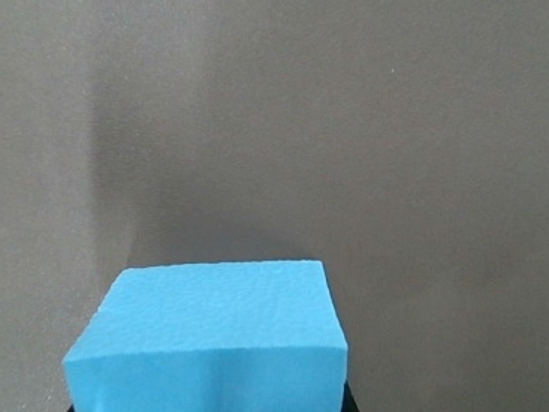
If I'm looking through this camera, how far away is the light blue block at 210,400 in millimetres? Answer in JSON.
Answer:
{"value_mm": 124}
If I'm looking through this camera, how far away is pixel 341,235 in millimetres? Answer in JSON.
Answer:
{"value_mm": 179}
If I'm looking through this camera, how far away is pixel 516,167 in millimetres? Answer in JSON.
Answer:
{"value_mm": 176}
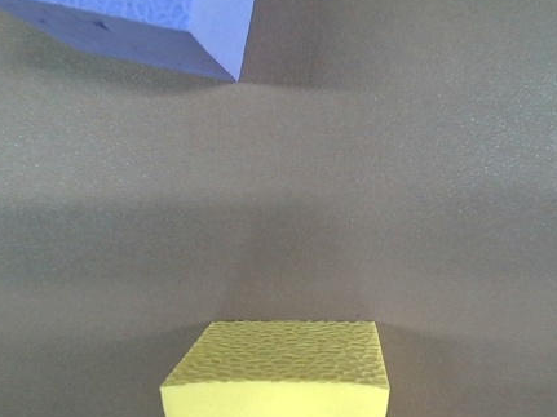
If I'm looking through this camera, how far away is pixel 362,226 in millimetres? Answer in JSON.
Answer:
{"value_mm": 178}
If I'm looking through this camera, how far away is pixel 18,362 in millimetres? Answer in JSON.
Answer:
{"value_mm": 196}
If I'm looking through this camera, how far away is pixel 200,256 in millimetres? Answer in JSON.
Answer:
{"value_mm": 186}
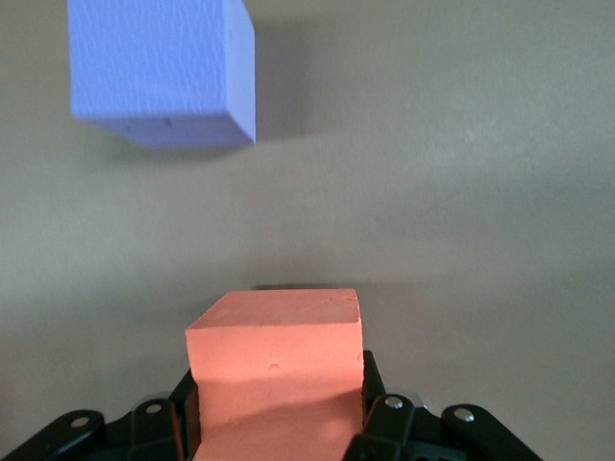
If I'm looking through this camera, how far away is the purple block at 163,69 in millimetres? Answer in JSON.
Answer:
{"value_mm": 137}
If I'm looking through this camera, how far away is the orange block at 276,371 in millimetres? Answer in JSON.
Answer:
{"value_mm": 123}
If I'm looking through this camera, how far away is pixel 85,190 in millimetres? Answer in JSON.
Answer:
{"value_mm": 201}
